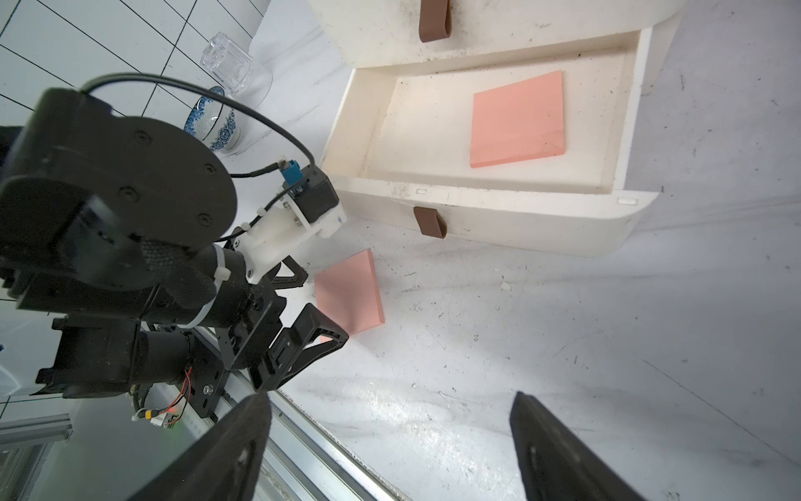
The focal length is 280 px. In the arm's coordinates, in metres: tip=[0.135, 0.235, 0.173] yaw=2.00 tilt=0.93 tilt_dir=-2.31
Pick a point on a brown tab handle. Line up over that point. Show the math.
Brown tab handle: pixel (438, 19)
Going straight down, the gripper lands at: (482, 385)
Error right in the image ~ 0.019 m (measured parallel to the ground, though from here the point appears left of the landing spot)
Error up in the image ~ 0.217 m
Image right, in the arm's axes = (cos(yaw), sin(yaw)) = (cos(2.00), sin(2.00)) = (-0.416, 0.909)
Image up, in the arm's axes = (-sin(yaw), cos(yaw)) = (-0.909, -0.416)
Move = error right * image right + error up * image up = 0.019 * (-0.416, 0.909) + 0.217 * (-0.909, -0.416) = (-0.205, -0.073) m
Target = tip + move = (0.135, 0.235) + (-0.205, -0.073) = (-0.070, 0.162) m
Distance to move = sqrt((-0.205)**2 + (-0.073)**2) = 0.218 m
Lined up already (within 0.02 m)? 0.218 >= 0.02, so no
